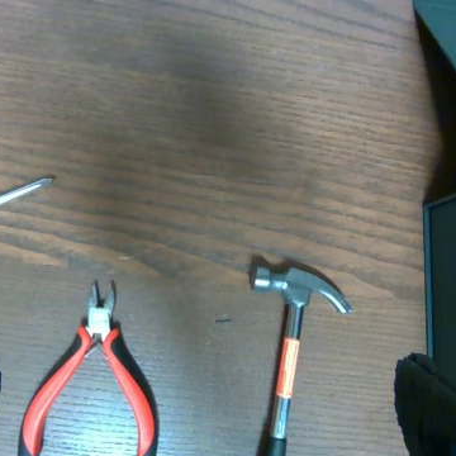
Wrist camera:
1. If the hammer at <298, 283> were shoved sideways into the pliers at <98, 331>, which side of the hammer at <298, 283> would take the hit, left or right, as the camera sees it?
Left.
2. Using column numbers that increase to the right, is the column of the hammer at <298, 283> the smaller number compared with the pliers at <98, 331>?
No.
